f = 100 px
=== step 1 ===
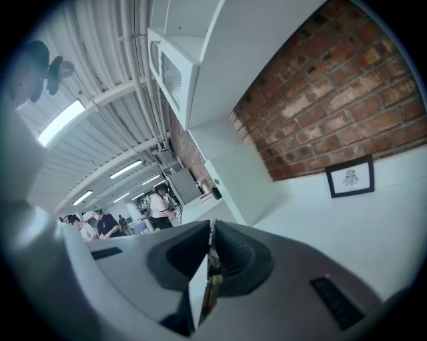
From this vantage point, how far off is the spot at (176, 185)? approximately 233 centimetres
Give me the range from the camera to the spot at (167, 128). approximately 249 centimetres
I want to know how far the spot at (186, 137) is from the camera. approximately 153 centimetres
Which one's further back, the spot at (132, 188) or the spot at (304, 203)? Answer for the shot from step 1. the spot at (132, 188)
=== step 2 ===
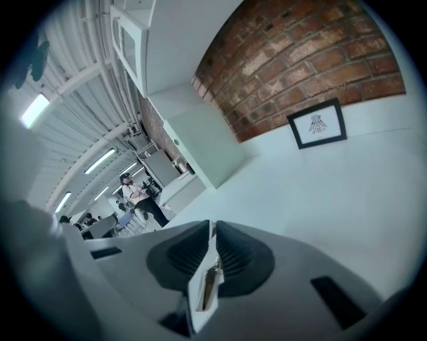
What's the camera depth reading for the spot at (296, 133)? approximately 24 centimetres
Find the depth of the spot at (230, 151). approximately 44 centimetres
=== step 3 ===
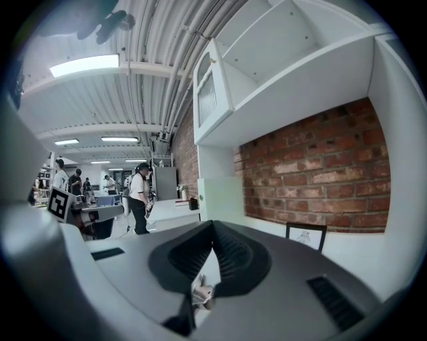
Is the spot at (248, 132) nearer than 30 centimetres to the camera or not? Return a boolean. false
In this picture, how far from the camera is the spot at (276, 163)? approximately 46 centimetres
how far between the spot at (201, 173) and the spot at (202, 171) approximately 1 centimetre
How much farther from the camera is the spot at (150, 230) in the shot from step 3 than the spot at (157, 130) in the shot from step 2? 26 centimetres
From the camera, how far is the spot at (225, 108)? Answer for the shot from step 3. approximately 28 centimetres
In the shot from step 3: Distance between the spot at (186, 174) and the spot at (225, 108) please approximately 166 centimetres
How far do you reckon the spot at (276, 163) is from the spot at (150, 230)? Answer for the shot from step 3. approximately 286 centimetres
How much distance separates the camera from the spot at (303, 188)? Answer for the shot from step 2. approximately 16 centimetres
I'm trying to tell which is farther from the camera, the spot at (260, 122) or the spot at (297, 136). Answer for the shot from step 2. the spot at (260, 122)
